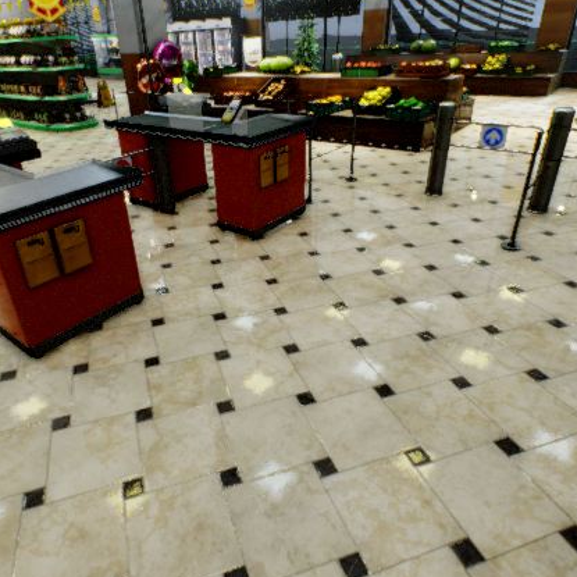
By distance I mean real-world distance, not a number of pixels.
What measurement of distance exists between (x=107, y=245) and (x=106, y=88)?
12026 millimetres

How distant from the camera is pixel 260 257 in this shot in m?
4.00

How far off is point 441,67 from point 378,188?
3.24 m

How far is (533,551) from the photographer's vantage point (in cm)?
184

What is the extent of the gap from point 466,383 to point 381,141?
5.61m

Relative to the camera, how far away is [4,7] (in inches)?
856

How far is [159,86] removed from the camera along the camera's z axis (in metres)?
7.74

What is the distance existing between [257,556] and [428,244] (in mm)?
3180

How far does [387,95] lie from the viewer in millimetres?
7492

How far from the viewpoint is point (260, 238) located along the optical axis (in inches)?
172

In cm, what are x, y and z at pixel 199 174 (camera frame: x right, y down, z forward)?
(-113, -143, 542)

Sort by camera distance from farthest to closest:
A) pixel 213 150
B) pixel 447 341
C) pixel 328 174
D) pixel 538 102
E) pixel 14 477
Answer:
pixel 538 102 > pixel 328 174 > pixel 213 150 > pixel 447 341 > pixel 14 477

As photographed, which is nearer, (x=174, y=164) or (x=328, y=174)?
(x=174, y=164)

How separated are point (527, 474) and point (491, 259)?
2213mm

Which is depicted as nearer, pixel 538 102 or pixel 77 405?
pixel 77 405

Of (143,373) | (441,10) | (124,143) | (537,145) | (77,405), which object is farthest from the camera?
(441,10)

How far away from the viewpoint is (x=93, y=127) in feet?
32.8

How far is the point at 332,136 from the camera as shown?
25.7ft

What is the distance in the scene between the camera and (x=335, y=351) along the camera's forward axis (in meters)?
2.87

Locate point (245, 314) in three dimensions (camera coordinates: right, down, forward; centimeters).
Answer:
(-33, 18, 321)

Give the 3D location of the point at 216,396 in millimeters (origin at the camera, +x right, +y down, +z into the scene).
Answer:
(-418, 604, 2499)

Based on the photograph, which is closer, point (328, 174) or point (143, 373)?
point (143, 373)

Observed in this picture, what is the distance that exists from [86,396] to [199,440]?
0.76 m
